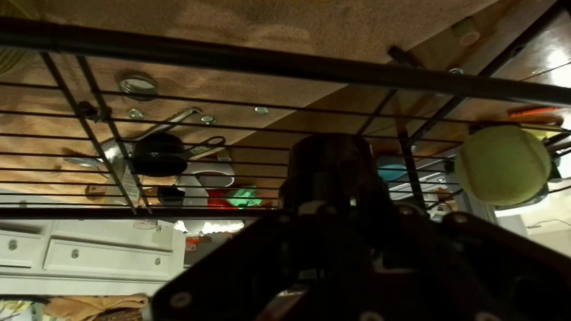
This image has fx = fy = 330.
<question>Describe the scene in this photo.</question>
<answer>The camera looks past a dark gripper at a black wire rack with various small items on and behind it, including a tennis ball on the right. Behind the rack is a brown surface, and white drawers with round knobs are at the lower left. The view seems to be tilted or turned.</answer>
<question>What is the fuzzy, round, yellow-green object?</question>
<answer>A tennis ball</answer>
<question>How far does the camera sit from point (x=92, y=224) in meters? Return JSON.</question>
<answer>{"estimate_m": 1.662}</answer>
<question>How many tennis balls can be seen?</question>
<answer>One</answer>
